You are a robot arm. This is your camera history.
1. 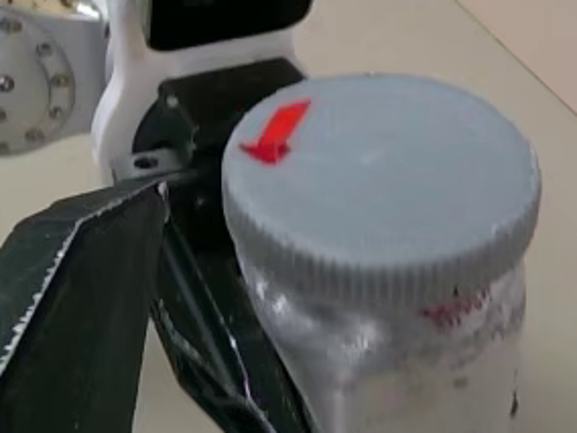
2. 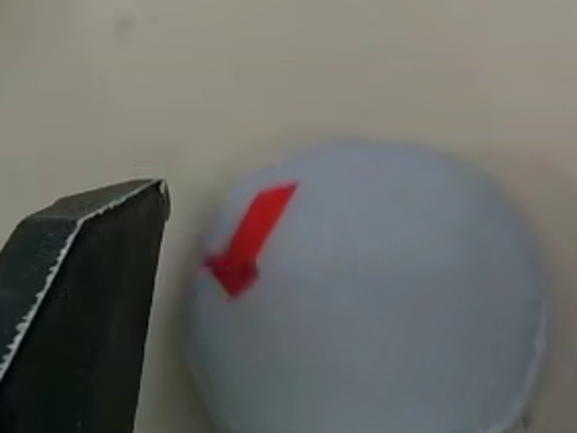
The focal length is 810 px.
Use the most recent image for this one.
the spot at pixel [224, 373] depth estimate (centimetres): 9.9
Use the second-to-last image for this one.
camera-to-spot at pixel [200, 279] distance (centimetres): 16.4
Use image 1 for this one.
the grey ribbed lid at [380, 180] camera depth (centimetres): 11.2
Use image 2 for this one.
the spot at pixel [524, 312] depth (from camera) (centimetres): 9.8
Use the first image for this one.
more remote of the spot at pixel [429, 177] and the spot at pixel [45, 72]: spot at pixel [45, 72]
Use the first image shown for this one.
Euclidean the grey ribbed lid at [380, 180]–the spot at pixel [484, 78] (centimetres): 44.9
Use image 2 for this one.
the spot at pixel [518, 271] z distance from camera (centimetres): 10.0
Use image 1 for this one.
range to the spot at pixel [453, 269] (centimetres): 10.6
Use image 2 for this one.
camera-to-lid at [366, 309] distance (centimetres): 9.7
